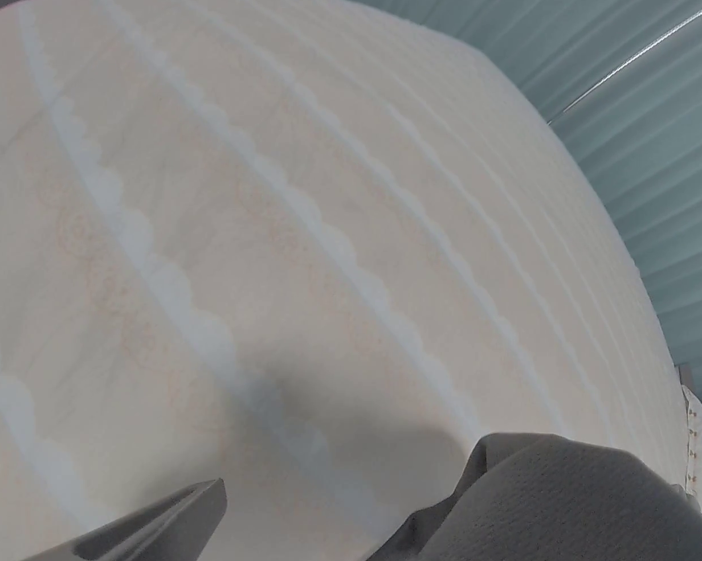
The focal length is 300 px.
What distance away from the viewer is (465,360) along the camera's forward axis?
0.163 meters

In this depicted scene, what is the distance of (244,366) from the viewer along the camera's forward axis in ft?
0.358

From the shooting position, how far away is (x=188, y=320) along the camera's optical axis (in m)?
0.107

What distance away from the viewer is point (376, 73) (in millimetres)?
291

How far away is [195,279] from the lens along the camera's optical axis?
4.54 inches

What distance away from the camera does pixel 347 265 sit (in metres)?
0.153

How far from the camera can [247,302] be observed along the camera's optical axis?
4.77 inches

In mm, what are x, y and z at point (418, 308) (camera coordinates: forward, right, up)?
(163, 38, -15)

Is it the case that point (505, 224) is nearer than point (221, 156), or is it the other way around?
point (221, 156)

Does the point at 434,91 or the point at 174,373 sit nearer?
the point at 174,373

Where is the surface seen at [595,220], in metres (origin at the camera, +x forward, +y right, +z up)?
(0.563, 0.553, 0.164)

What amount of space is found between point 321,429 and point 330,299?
0.059 m

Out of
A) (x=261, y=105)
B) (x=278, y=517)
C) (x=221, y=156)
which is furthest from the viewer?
(x=261, y=105)

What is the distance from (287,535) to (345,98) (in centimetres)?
28.9

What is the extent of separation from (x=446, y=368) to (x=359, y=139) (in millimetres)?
167

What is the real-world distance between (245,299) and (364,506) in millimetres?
103

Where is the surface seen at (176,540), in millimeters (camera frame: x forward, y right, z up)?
(50, -46, -63)

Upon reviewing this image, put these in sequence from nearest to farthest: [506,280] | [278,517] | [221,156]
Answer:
[278,517] → [221,156] → [506,280]

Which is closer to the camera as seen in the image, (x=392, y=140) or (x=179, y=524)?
(x=179, y=524)

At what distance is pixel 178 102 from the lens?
6.07 inches

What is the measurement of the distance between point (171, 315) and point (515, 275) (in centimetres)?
24.7

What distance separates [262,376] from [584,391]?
29.9 cm

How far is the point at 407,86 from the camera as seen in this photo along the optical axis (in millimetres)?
310
